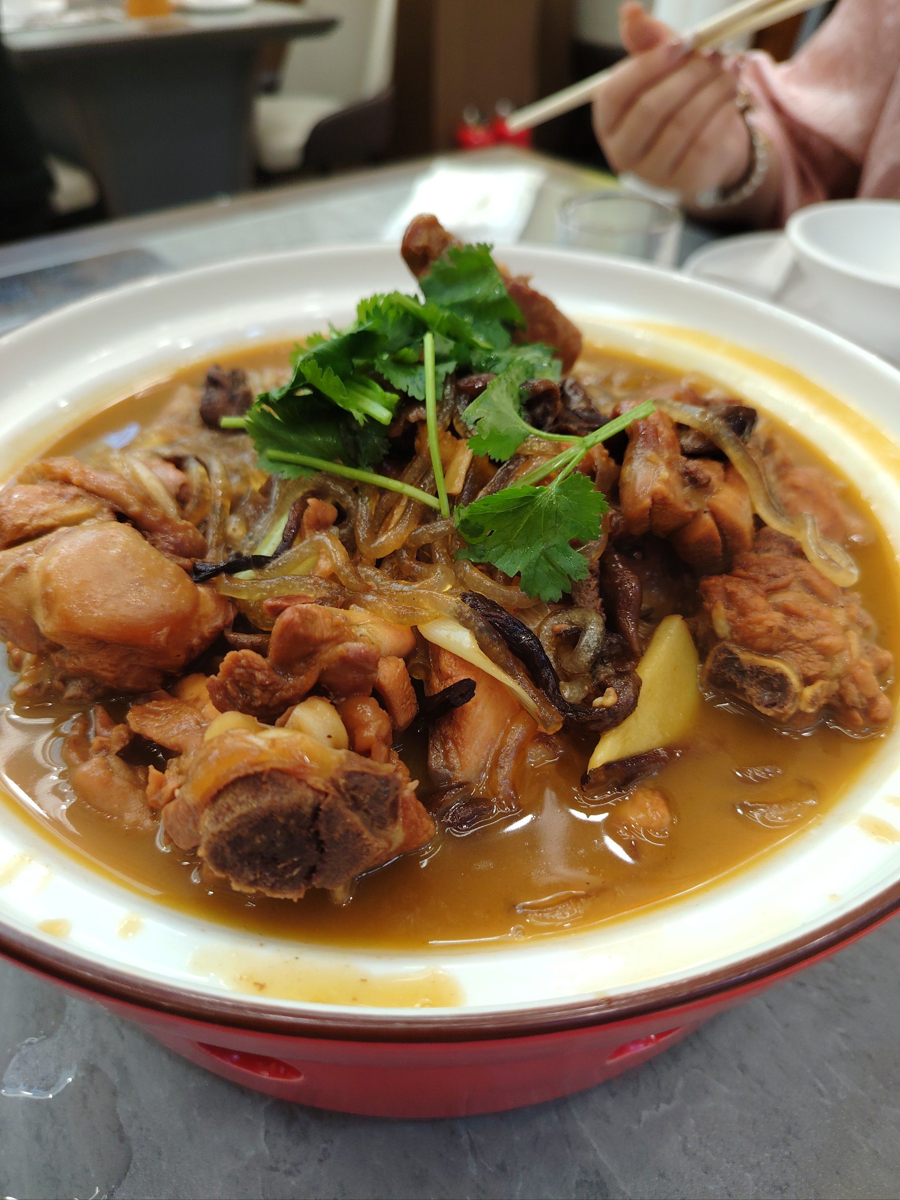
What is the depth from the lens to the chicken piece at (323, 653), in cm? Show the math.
Opposite edges: (206, 686), (415, 637)
Actual size across the view ≈ 4.5 cm
Apparent size = sqrt((415 - 206)^2 + (686 - 637)^2) = 215 px
Focal length ≈ 830 px
Distance = focal length * actual size / apparent size = 830 * 4.5 / 215 = 17.4 cm
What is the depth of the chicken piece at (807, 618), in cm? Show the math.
Opposite edges: (777, 532), (779, 721)
Actual size across the view ≈ 4.4 cm
Apparent size = sqrt((779 - 777)^2 + (721 - 532)^2) = 189 px
Distance = focal length * actual size / apparent size = 830 * 4.4 / 189 = 19.3 cm
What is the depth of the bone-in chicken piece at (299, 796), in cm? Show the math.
Opposite edges: (191, 760), (429, 840)
Actual size across the view ≈ 4.8 cm
Apparent size = sqrt((429 - 191)^2 + (840 - 760)^2) = 251 px
Distance = focal length * actual size / apparent size = 830 * 4.8 / 251 = 15.9 cm
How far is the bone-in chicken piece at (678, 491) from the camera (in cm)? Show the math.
Opposite edges: (655, 411), (719, 571)
Actual size across the view ≈ 4.3 cm
Apparent size = sqrt((719 - 655)^2 + (571 - 411)^2) = 172 px
Distance = focal length * actual size / apparent size = 830 * 4.3 / 172 = 20.8 cm
